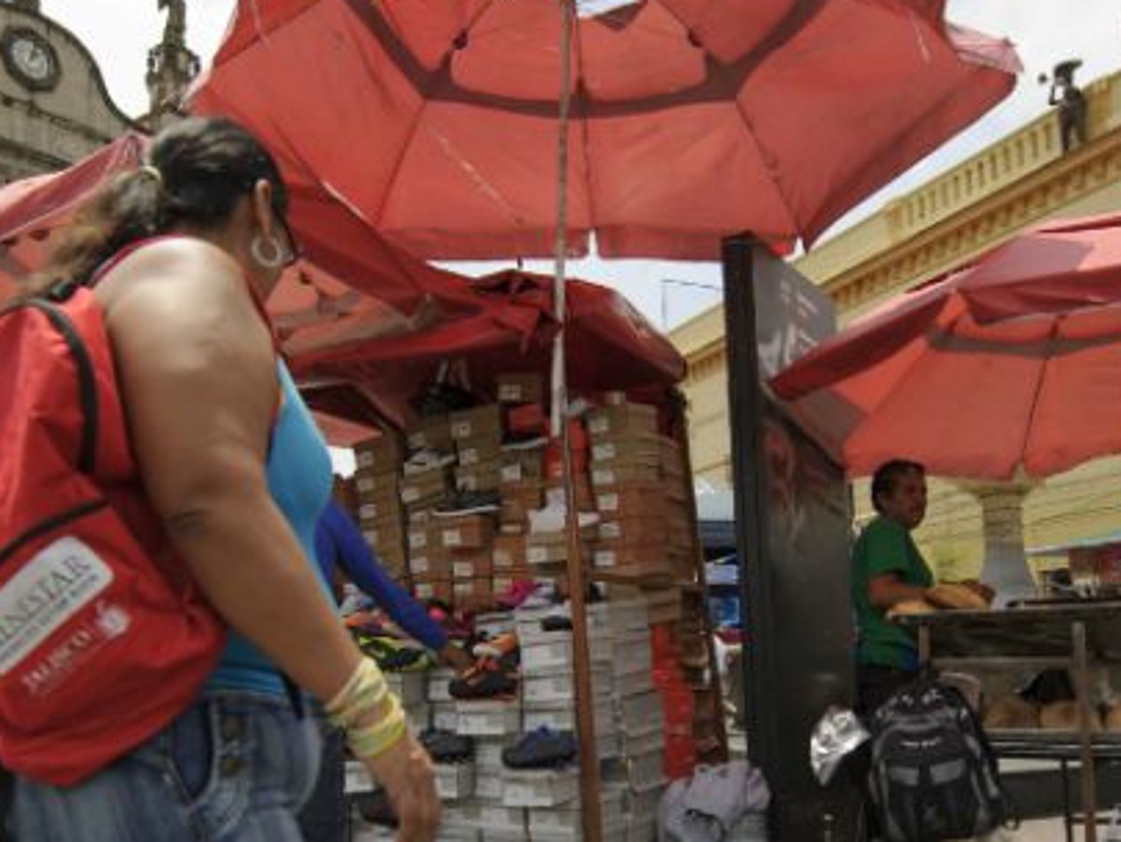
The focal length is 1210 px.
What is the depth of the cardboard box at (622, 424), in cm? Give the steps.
Edge pixels: (585, 424), (658, 419)
True span ~ 34.5 cm
Span in pixels = sqrt((658 - 585)**2 + (424 - 419)**2) = 73 px
Distance = focal length * true span / span in pixels = 1210 * 34.5 / 73 = 571.8 cm
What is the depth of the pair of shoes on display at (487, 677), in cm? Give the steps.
Edge pixels: (449, 685), (517, 681)
True span ~ 29.4 cm
Span in pixels = sqrt((517 - 449)**2 + (685 - 681)**2) = 68 px
Distance = focal length * true span / span in pixels = 1210 * 29.4 / 68 = 523.1 cm
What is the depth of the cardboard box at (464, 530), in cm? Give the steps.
Edge pixels: (434, 526), (496, 526)
True span ~ 30.3 cm
Span in pixels = 496 - 434 = 62 px
Distance = focal length * true span / span in pixels = 1210 * 30.3 / 62 = 591.3 cm
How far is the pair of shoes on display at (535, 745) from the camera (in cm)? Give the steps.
Edge pixels: (503, 749), (578, 749)
True span ~ 30.8 cm
Span in pixels = 578 - 503 = 75 px
Distance = focal length * true span / span in pixels = 1210 * 30.8 / 75 = 496.9 cm
